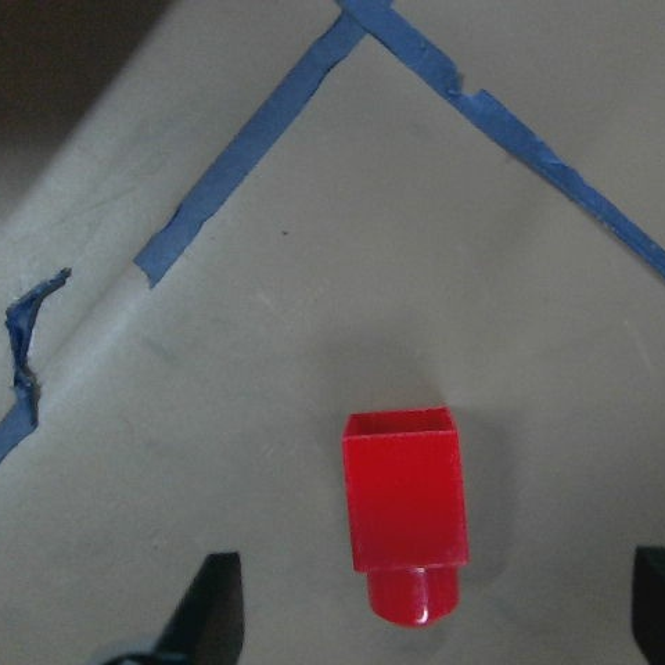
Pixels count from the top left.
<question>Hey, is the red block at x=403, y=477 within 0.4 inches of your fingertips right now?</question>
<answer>nope</answer>
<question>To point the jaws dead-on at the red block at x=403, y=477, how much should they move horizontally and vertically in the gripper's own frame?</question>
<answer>left: 0.3 inches and up: 0.8 inches</answer>
